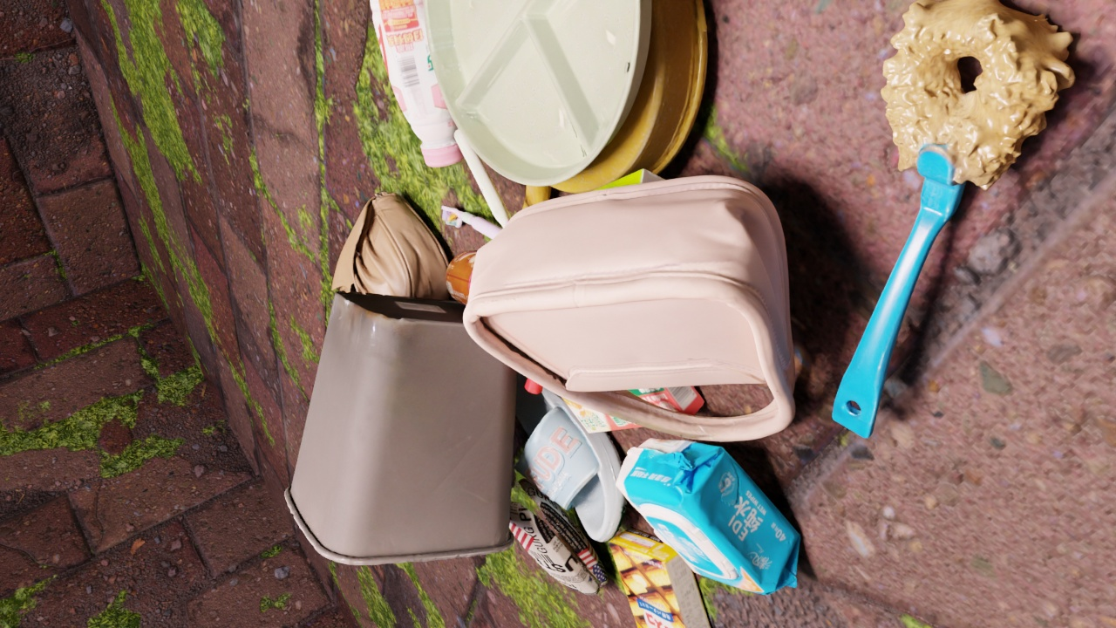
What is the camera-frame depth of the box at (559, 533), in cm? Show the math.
Edges: (512, 504), (598, 590)
True size across the line of sight ≈ 13.1 cm
Size in pixels = √((598 − 512)² + (590 − 504)²) = 122 px
Focal length ≈ 800 px
Distance = focal length × true size ÷ size in pixels = 800 × 13.1 ÷ 122 = 85.9 cm
